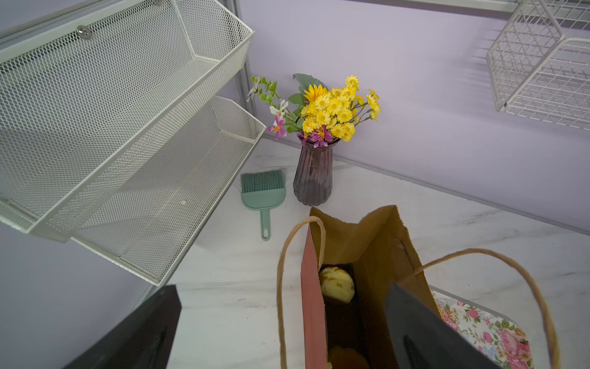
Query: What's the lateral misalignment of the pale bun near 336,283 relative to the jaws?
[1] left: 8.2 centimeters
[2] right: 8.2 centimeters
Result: 2
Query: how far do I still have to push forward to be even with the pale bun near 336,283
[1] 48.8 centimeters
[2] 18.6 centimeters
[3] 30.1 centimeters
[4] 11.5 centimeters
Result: 2
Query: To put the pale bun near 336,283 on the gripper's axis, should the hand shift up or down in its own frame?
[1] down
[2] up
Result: 1
